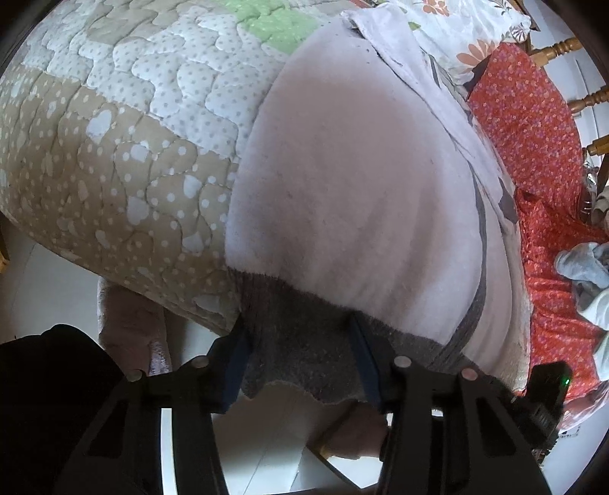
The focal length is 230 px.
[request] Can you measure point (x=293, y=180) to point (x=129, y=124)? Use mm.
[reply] About 78 mm.
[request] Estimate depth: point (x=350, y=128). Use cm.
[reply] About 10.6 cm.
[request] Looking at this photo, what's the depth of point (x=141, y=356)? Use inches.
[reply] About 8.4 in.
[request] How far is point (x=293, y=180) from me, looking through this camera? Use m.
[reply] About 0.096 m.
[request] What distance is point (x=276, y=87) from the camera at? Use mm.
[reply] About 89 mm.
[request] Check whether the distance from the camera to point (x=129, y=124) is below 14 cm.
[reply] Yes.
